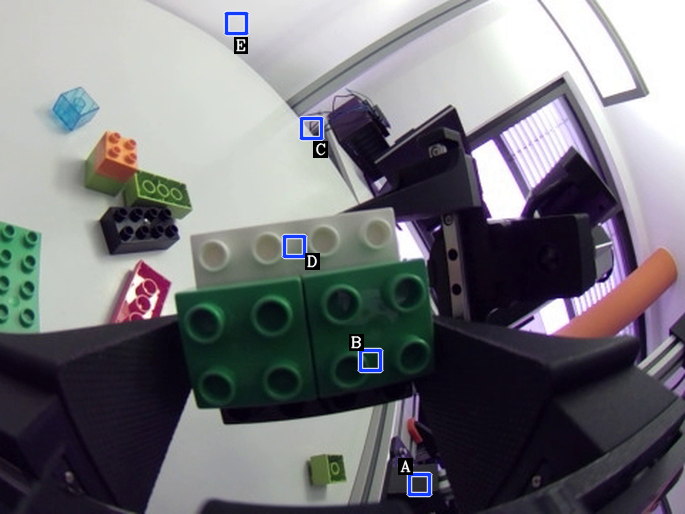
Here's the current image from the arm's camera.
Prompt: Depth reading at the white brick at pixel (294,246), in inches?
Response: 3.5

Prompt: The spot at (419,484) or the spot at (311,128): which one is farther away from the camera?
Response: spot at (311,128)

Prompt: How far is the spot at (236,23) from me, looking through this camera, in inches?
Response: 27.9

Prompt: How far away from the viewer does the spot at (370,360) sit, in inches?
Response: 3.2

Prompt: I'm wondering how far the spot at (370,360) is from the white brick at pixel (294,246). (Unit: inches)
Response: 1.5

